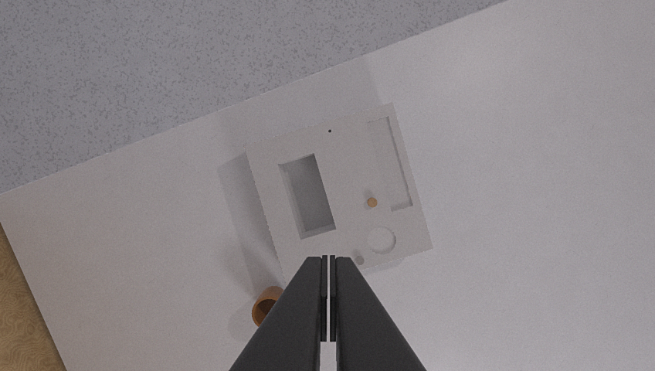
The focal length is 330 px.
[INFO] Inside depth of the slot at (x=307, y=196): 0.05 m
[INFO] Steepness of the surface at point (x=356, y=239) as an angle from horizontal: 0 deg
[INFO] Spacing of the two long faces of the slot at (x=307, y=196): 0.05 m
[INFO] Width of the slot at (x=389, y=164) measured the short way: 0.03 m
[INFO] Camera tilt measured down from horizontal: 87 deg
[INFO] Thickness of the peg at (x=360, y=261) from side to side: 0.01 m
